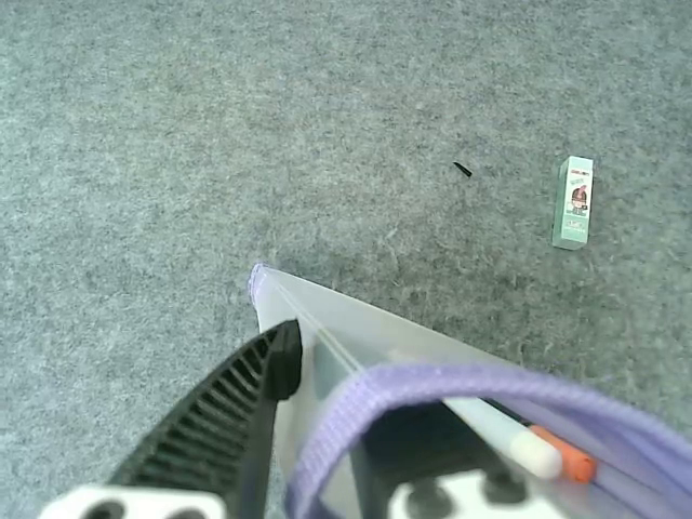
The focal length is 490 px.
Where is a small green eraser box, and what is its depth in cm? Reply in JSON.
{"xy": [575, 175], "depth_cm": 28.0}
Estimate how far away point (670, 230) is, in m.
0.287
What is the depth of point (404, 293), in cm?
27.5
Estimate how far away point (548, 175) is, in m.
0.283
